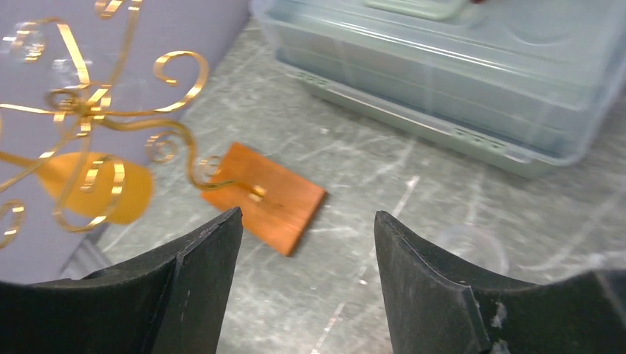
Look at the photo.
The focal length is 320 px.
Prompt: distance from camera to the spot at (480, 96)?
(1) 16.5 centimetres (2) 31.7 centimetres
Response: (2) 31.7 centimetres

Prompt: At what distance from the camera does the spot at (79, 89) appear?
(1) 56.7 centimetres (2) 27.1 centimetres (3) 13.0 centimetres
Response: (2) 27.1 centimetres

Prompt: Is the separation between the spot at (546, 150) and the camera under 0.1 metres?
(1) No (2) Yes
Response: (1) No

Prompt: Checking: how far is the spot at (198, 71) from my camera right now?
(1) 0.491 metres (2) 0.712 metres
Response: (2) 0.712 metres

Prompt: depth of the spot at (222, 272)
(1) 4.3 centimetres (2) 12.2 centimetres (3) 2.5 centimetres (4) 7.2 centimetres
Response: (2) 12.2 centimetres

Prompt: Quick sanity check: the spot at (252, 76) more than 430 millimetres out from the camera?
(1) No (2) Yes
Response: (2) Yes

